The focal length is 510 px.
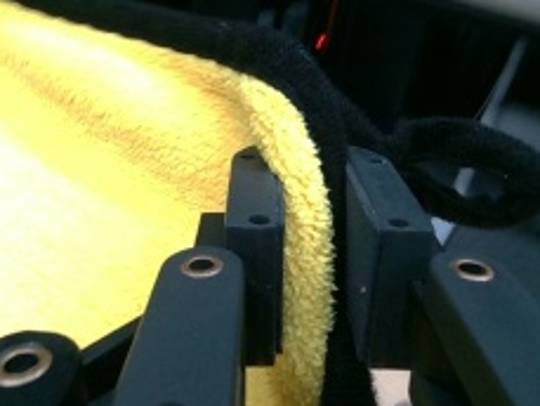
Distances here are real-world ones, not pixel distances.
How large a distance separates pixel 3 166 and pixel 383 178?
0.367 ft

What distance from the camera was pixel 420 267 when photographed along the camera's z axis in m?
0.078

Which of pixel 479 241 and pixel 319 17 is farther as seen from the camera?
pixel 319 17

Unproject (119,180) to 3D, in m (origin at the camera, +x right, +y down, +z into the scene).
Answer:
(-0.039, -0.006, 0.132)

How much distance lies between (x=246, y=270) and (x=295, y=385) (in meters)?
0.024

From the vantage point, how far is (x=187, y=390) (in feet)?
0.166

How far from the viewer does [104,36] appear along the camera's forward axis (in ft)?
0.456

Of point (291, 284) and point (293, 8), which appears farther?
point (293, 8)

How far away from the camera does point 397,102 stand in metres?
1.470

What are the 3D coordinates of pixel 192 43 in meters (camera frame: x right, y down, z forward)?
(-0.018, -0.037, 0.118)

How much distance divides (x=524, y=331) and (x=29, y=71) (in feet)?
0.461

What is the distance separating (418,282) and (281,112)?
4.3 centimetres

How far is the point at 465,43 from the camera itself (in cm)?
172.8

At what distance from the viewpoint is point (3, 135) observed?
0.494 feet

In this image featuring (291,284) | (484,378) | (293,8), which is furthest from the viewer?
(293,8)

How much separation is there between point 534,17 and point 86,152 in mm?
850

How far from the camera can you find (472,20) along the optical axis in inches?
32.48

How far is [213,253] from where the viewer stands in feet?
0.242

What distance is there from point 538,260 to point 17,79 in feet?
5.237

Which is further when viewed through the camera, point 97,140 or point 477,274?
point 97,140

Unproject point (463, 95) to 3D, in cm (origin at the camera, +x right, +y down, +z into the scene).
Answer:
(68.5, -38.1, 179.6)

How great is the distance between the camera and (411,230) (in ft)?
0.251

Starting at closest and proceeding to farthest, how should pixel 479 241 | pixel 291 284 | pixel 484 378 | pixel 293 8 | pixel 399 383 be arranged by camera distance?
1. pixel 484 378
2. pixel 291 284
3. pixel 399 383
4. pixel 479 241
5. pixel 293 8
